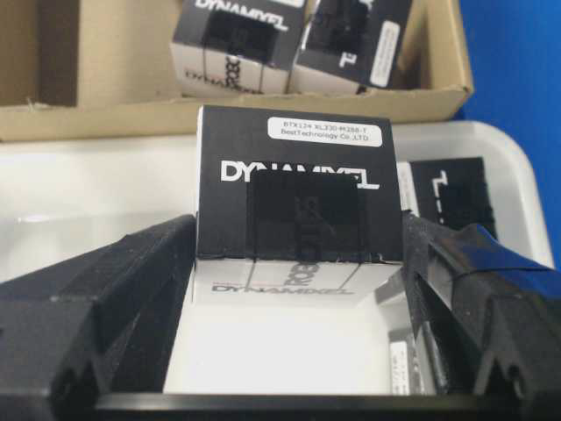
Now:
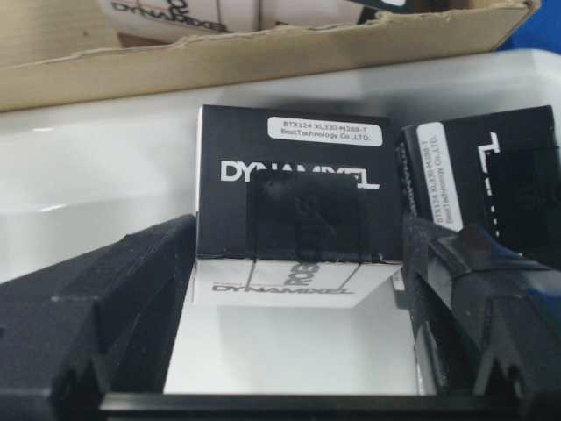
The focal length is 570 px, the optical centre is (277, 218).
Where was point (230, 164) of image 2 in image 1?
moved
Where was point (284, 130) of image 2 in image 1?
moved
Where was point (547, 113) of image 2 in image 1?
[480, 162]
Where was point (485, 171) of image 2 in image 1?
[437, 196]
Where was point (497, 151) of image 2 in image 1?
[445, 183]
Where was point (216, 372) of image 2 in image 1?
[237, 344]
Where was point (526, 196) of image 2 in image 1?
[464, 214]
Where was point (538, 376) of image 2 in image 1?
on the gripper
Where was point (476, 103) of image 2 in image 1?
[435, 155]
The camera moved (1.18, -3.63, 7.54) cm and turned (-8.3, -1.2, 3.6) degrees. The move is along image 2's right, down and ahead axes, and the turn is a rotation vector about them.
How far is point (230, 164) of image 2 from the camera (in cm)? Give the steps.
Match in image 1: it moved, so can't triangulate
Depth: about 15.0 cm
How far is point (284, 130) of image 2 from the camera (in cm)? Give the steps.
Match in image 1: it moved, so can't triangulate
Depth: about 15.6 cm
